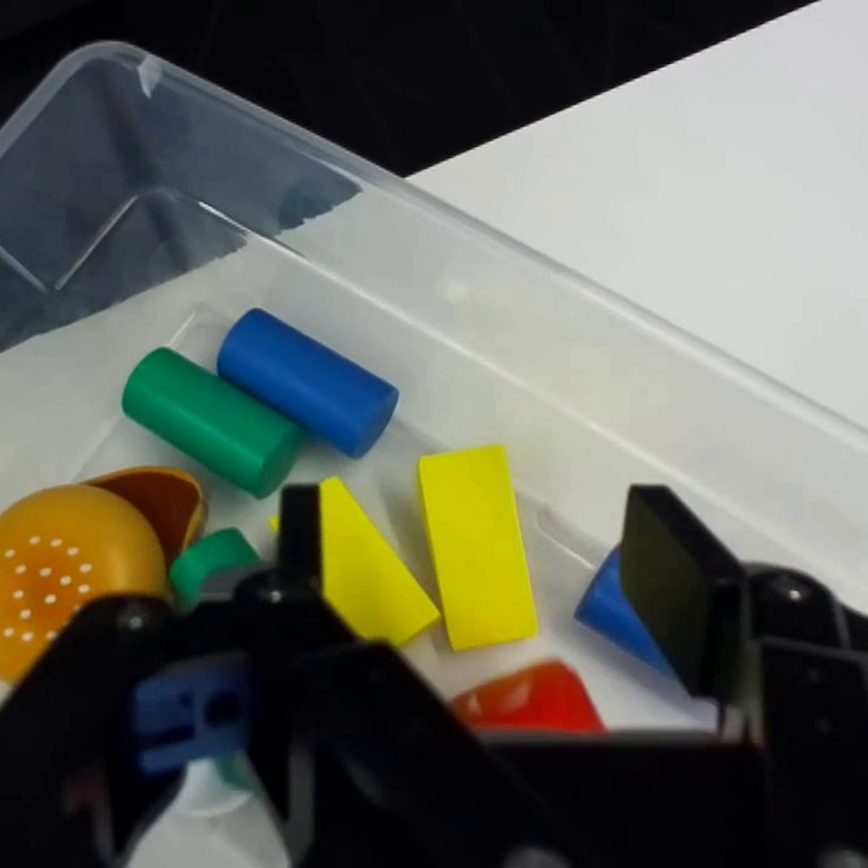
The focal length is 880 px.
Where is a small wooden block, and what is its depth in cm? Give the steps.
Location: (464, 478)
Endpoints: (459, 452), (494, 643)
Span in pixels = √((494 − 459)² + (643 − 452)²) = 194 px
True span ≈ 6.2 cm
Depth = focal length × true span / span in pixels = 880 × 6.2 / 194 = 28.1 cm
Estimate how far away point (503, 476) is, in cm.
28.9
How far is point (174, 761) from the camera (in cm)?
11.7
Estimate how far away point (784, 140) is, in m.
0.349
